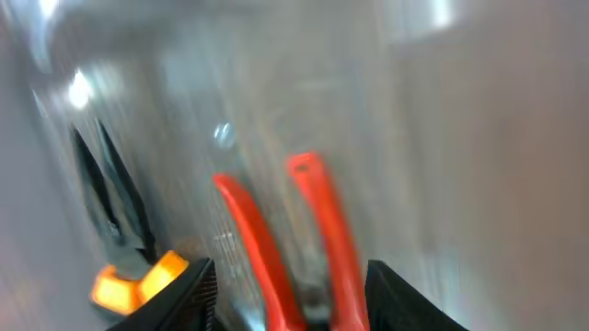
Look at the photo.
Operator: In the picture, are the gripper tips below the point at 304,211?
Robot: Yes.
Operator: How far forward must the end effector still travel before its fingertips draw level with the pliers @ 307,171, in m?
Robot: 0.046m in the pointing direction.
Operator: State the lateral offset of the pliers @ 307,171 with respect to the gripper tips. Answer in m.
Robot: Estimate: 0.007m to the right.
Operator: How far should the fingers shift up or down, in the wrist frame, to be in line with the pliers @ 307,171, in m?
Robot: Moving 0.014m up aligns it.
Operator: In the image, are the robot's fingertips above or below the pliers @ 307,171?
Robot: The robot's fingertips appear below the pliers @ 307,171 in the image.
